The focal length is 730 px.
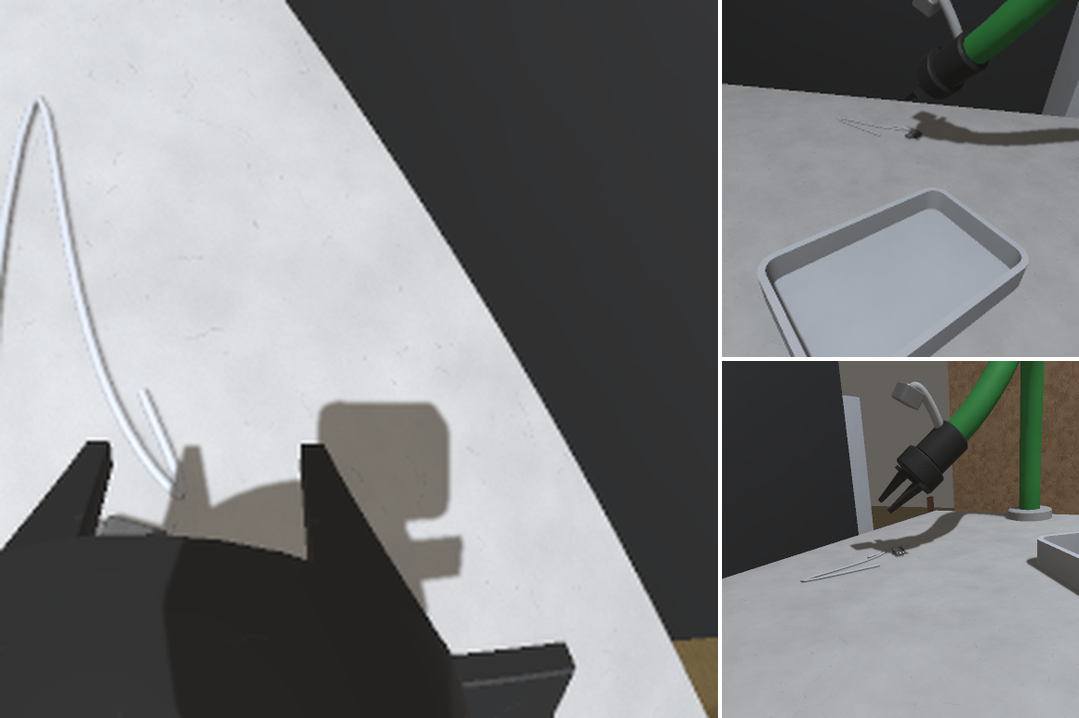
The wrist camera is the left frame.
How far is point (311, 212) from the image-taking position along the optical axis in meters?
0.271

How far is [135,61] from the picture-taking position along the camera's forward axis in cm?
26.1

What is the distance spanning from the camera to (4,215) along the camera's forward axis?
216 mm

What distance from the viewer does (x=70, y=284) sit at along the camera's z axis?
222 millimetres

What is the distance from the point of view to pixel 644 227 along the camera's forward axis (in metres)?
0.591
